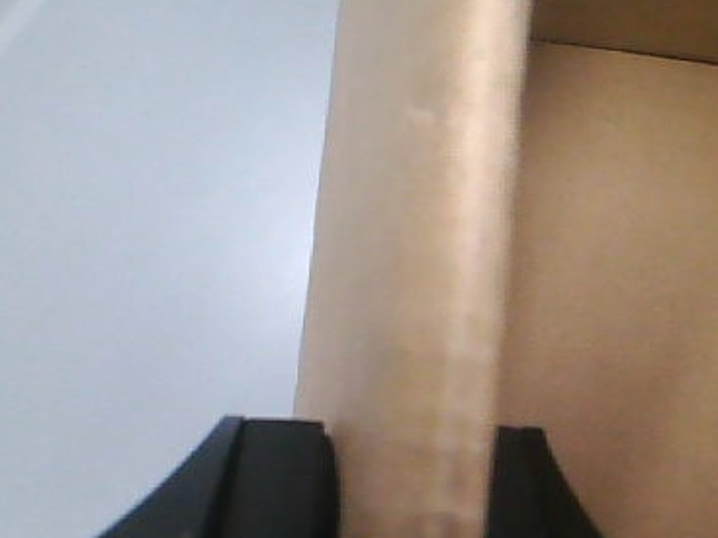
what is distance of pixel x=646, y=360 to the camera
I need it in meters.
It's 0.328 meters away.

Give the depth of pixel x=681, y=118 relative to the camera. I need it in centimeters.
I'd estimate 34.1 centimeters.

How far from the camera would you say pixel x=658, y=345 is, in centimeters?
Its depth is about 32.8 centimeters.

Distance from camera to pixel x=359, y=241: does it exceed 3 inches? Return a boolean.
true

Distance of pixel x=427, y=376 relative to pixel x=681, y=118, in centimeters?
The distance is about 28.3 centimeters.

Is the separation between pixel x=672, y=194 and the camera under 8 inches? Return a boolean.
false

